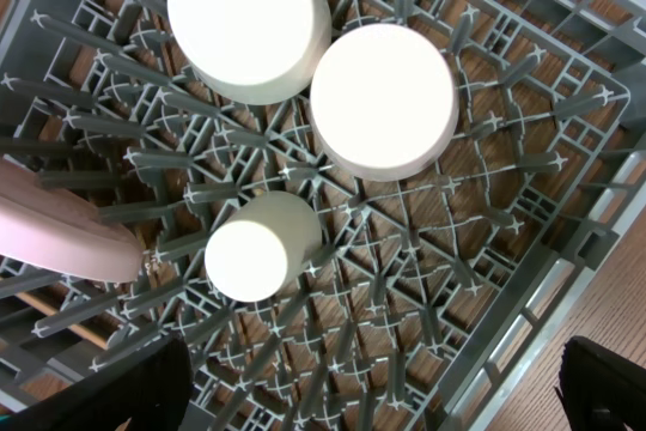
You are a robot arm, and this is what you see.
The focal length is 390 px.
the white cup at (262, 244) sideways distance from gripper = left: 8 cm
the white cup at (262, 244) forward separation from the jaw tips along the tool axis = 15 cm
